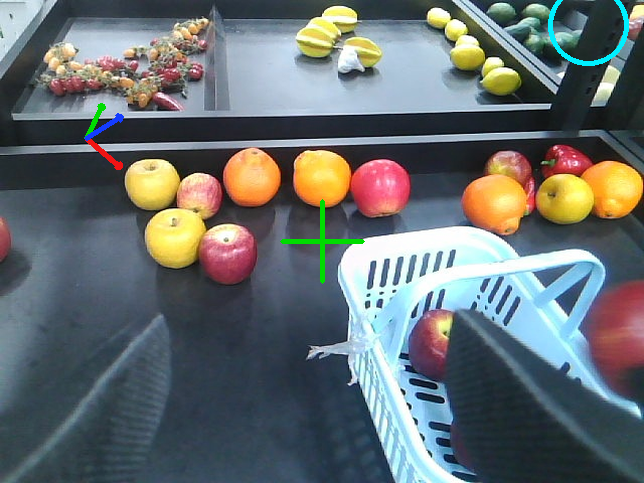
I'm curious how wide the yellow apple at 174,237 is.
Probably around 7.4 cm.
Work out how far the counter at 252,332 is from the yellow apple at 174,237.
16.4 cm
